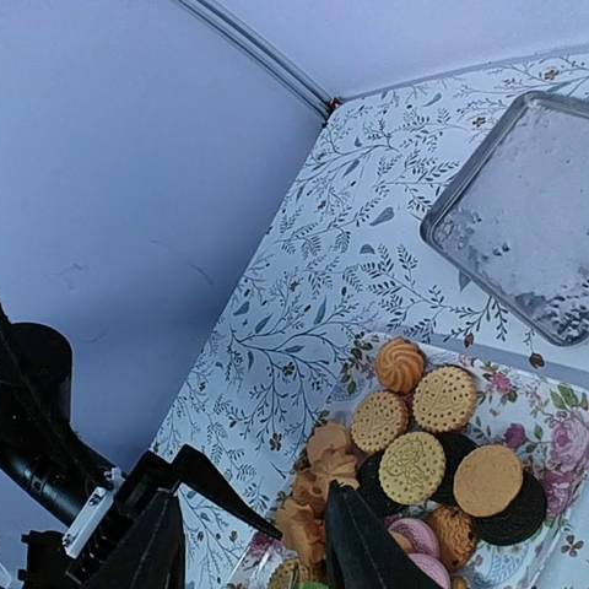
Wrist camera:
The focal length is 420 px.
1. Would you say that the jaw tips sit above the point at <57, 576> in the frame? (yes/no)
Yes.
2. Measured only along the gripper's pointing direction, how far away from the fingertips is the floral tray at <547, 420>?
Roughly 8.2 cm.
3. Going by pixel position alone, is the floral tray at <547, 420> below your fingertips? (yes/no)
No.
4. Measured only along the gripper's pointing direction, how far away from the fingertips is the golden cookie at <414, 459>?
Roughly 10.7 cm.
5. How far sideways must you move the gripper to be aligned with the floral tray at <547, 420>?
Probably 17.7 cm right.
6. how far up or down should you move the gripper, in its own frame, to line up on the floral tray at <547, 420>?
The up/down move of the end effector in its own frame that lines it up with the floral tray at <547, 420> is 6.5 cm down.
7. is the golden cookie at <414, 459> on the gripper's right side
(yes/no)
yes
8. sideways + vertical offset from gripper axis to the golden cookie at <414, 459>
It's 10.4 cm right and 10.9 cm down in the gripper's frame.
